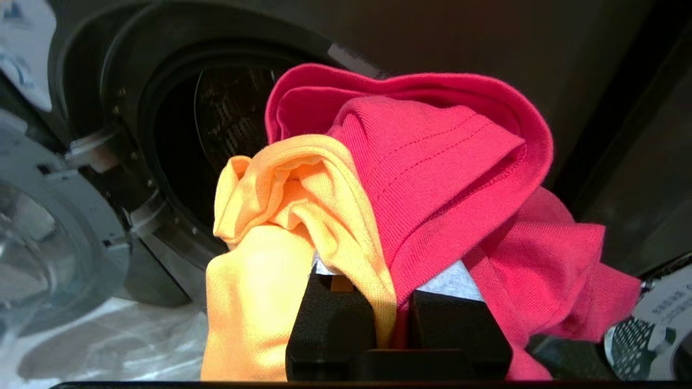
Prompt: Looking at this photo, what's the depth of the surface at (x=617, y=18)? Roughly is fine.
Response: 10 in

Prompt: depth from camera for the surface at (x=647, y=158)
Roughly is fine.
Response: 12 in

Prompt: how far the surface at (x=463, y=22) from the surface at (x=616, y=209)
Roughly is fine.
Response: 10 in

